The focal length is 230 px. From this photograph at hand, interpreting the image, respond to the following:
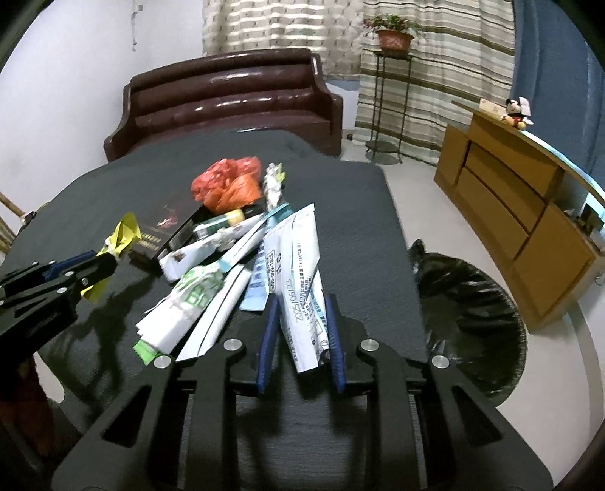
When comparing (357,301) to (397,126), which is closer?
(357,301)

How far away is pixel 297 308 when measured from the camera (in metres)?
0.108

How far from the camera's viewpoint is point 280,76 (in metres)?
1.650

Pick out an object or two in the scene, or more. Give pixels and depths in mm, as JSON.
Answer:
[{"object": "dark tabletop", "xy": [359, 234], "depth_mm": 213}, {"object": "white toothpaste tube", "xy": [299, 279], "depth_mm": 117}]

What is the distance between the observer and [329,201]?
25.4 cm

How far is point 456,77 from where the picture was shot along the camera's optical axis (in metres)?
1.141

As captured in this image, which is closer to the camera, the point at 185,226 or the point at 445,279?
the point at 185,226

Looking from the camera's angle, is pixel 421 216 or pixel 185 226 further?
pixel 421 216

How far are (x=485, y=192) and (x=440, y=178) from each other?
0.529 metres

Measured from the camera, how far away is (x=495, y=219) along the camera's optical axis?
892mm

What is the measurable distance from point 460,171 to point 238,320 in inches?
61.19

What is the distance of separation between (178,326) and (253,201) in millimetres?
133

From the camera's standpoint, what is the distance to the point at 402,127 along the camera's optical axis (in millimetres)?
1655

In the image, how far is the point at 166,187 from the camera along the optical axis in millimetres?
300

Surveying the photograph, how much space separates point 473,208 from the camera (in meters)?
1.088

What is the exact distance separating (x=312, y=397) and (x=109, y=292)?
193 mm

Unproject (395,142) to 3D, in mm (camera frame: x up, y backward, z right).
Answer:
(889, -1780, 801)

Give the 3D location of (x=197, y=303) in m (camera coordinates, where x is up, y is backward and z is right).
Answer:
(-0.038, -0.138, -0.069)
